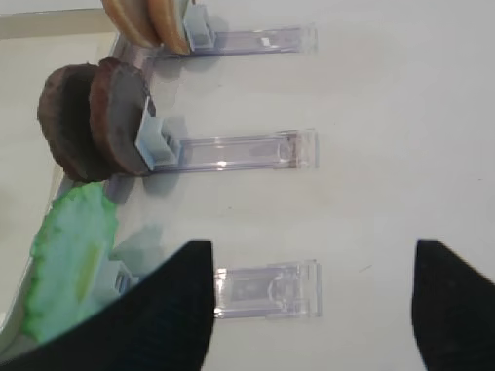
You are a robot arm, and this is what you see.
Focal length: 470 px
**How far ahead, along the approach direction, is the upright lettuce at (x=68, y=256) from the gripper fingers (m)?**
That'd be 0.126 metres.

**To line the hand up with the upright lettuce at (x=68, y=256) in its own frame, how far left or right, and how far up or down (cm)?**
The gripper should go 13.5 centimetres left and 7.3 centimetres down.

